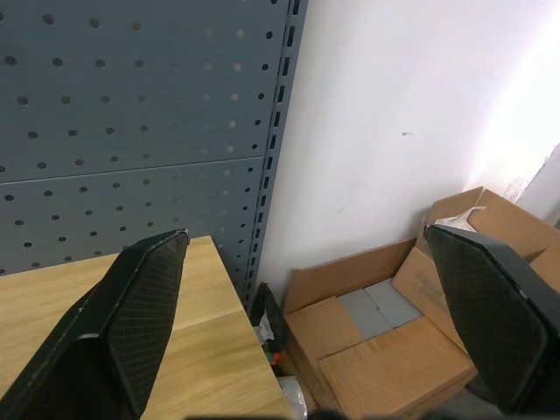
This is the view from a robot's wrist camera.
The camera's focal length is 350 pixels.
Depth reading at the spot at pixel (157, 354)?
7.8 cm.
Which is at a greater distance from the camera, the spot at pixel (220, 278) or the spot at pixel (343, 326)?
The spot at pixel (343, 326).
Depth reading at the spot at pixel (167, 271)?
8.7 cm.
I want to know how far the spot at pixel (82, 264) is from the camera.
34.2 cm.
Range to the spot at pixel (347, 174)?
61.7 cm.
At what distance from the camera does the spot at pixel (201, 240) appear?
40.2 cm.
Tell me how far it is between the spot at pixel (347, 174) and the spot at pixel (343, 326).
38.0 cm.
